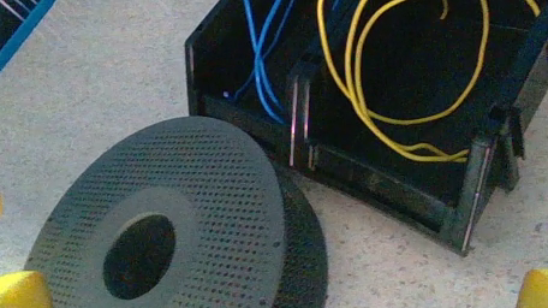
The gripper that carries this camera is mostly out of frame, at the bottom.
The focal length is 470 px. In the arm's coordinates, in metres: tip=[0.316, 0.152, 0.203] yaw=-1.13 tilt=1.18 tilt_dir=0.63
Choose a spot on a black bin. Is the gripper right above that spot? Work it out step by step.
Black bin: pixel (454, 200)
Going straight down, the gripper lands: below the picture
Offset right in the picture ≈ 0.030 m
Offset up in the picture ≈ 0.090 m
Picture right, in the arm's axes = (cos(yaw), sin(yaw)) = (cos(-1.13), sin(-1.13)) = (0.427, -0.904)
Picture up, in the arm's axes = (-sin(yaw), cos(yaw)) = (0.904, 0.427)
Move = offset right · picture right + offset up · picture up = 0.030 · (0.427, -0.904) + 0.090 · (0.904, 0.427) = (0.094, 0.011) m
New position = tip + move = (0.316, 0.152) + (0.094, 0.011) = (0.410, 0.163) m
Distance to move = √(0.094² + 0.011²) = 0.095 m
Lined up (within 0.02 m)? 0.095 ≥ 0.02, so no
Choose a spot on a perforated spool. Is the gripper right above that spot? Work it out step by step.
Perforated spool: pixel (214, 189)
Going straight down, the gripper lands: below the picture
Offset right in the picture ≈ -0.102 m
Offset up in the picture ≈ 0.117 m
Picture right, in the arm's axes = (cos(yaw), sin(yaw)) = (cos(-1.13), sin(-1.13)) = (0.427, -0.904)
Picture up, in the arm's axes = (-sin(yaw), cos(yaw)) = (0.904, 0.427)
Move = offset right · picture right + offset up · picture up = -0.102 · (0.427, -0.904) + 0.117 · (0.904, 0.427) = (0.062, 0.142) m
New position = tip + move = (0.316, 0.152) + (0.062, 0.142) = (0.378, 0.294) m
Distance to move = √(0.062² + 0.142²) = 0.155 m
Lined up (within 0.02 m)? 0.155 ≥ 0.02, so no
